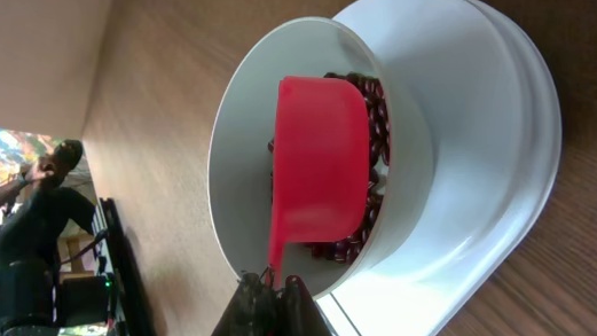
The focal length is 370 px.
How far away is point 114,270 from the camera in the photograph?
1.686ft

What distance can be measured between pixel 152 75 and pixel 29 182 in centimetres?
146.5

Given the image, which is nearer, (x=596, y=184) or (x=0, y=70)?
(x=596, y=184)

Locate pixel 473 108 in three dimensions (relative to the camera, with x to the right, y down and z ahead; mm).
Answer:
(67, -23, 146)

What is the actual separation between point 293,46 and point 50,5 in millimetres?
812

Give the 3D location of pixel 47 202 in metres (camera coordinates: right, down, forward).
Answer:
(-1.088, 0.149, 1.550)

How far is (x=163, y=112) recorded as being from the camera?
49.2cm

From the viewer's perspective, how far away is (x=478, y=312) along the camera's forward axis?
177 mm

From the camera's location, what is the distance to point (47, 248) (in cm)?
152.4

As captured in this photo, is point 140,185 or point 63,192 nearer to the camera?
point 140,185

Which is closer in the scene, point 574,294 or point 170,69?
point 574,294

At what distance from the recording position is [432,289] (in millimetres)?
169

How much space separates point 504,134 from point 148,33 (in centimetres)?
57.4

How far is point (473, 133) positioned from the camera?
0.476ft

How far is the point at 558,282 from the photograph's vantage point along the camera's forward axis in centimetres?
15.5

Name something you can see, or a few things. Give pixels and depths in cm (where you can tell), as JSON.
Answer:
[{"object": "scoop", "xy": [316, 158], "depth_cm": 10.0}, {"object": "beans", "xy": [376, 124]}]

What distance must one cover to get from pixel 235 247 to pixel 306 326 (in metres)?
0.125

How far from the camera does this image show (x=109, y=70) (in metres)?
0.739
